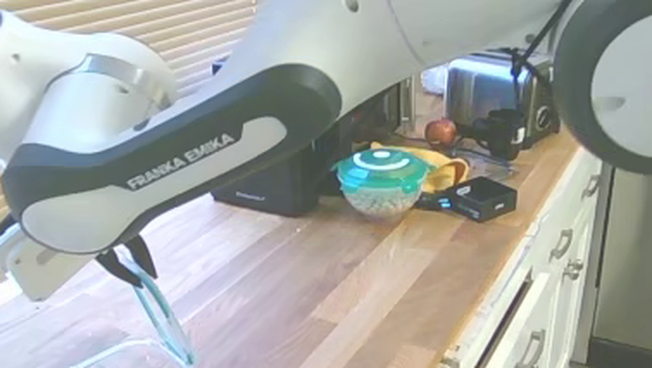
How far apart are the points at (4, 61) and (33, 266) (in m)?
0.217
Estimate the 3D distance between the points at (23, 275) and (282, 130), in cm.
35.3
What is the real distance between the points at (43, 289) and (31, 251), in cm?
5.1
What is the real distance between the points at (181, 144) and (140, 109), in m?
0.103
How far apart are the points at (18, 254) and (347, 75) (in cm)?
37.8
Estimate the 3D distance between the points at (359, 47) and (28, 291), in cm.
42.7
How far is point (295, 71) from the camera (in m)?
0.396
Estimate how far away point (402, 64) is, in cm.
41.2
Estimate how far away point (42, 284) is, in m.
0.662
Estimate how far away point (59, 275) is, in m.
0.672
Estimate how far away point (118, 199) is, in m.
0.458
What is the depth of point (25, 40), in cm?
50.3
